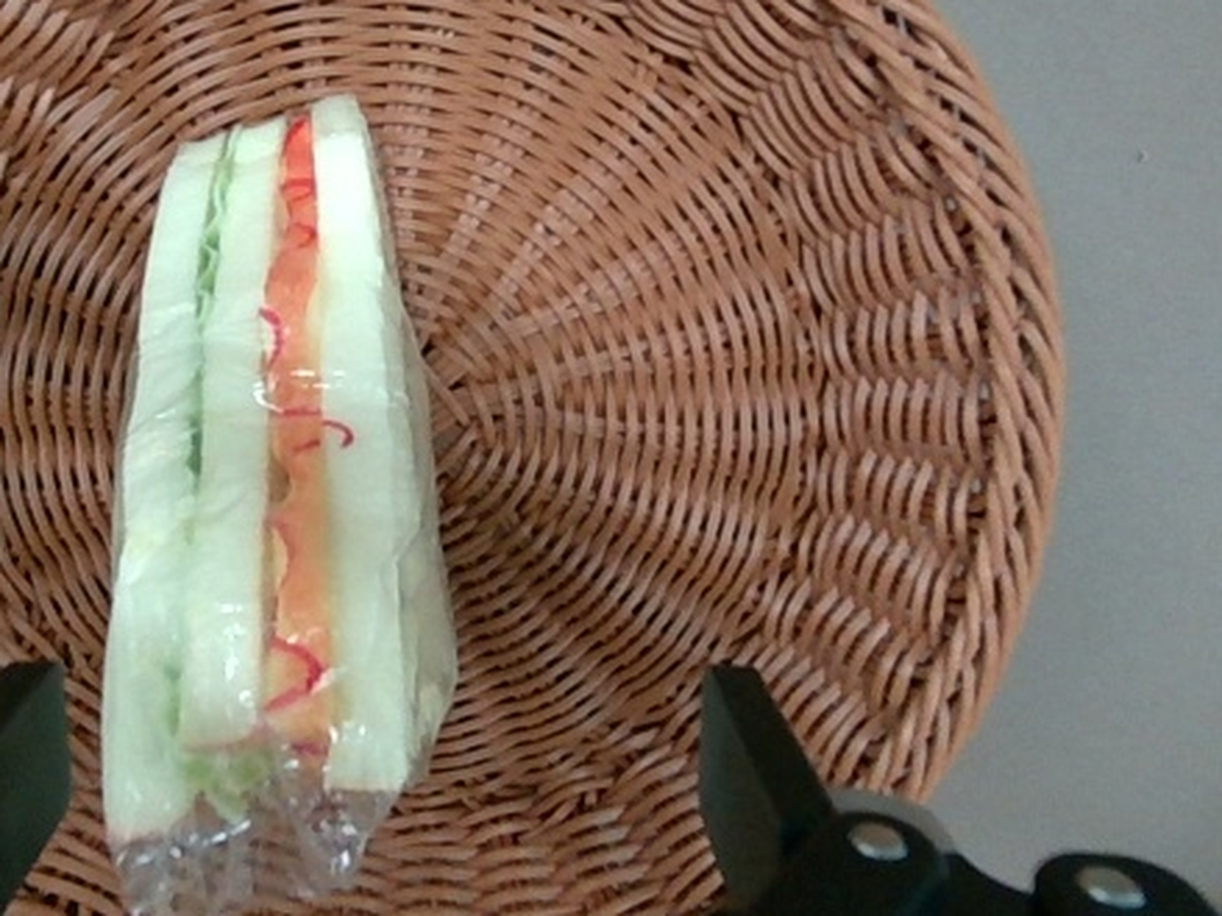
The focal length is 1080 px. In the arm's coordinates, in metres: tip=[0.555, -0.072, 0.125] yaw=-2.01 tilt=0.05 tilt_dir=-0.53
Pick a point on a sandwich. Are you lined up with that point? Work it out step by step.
Sandwich: pixel (268, 522)
Where the gripper would land: (396, 656)
Error right in the picture ≈ -0.022 m
Error up in the picture ≈ 0.018 m
Picture right, in the arm's axes = (cos(yaw), sin(yaw)) = (cos(-2.01), sin(-2.01)) = (-0.425, -0.905)
Picture up, in the arm's axes = (-sin(yaw), cos(yaw)) = (0.905, -0.425)
Move = error right × picture right + error up × picture up = -0.022 × (-0.425, -0.905) + 0.018 × (0.905, -0.425) = (0.026, 0.012) m
Goal = tip + move = (0.555, -0.072) + (0.026, 0.012) = (0.581, -0.060) m
Distance to move = √(0.026² + 0.012²) = 0.029 m
Lined up (within 0.02 m)? 0.029 ≥ 0.02, so no
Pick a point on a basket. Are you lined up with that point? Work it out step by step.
Basket: pixel (741, 212)
Where the gripper would land: (396, 656)
Error right in the picture ≈ 0.080 m
Error up in the picture ≈ 0.070 m
Picture right, in the arm's axes = (cos(yaw), sin(yaw)) = (cos(-2.01), sin(-2.01)) = (-0.425, -0.905)
Picture up, in the arm's axes = (-sin(yaw), cos(yaw)) = (0.905, -0.425)
Move = error right × picture right + error up × picture up = 0.080 × (-0.425, -0.905) + 0.070 × (0.905, -0.425) = (0.029, -0.102) m
Goal = tip + move = (0.555, -0.072) + (0.029, -0.102) = (0.584, -0.174) m
Distance to move = √(0.029² + (-0.102)²) = 0.106 m
Lined up (within 0.02 m)? 0.106 ≥ 0.02, so no
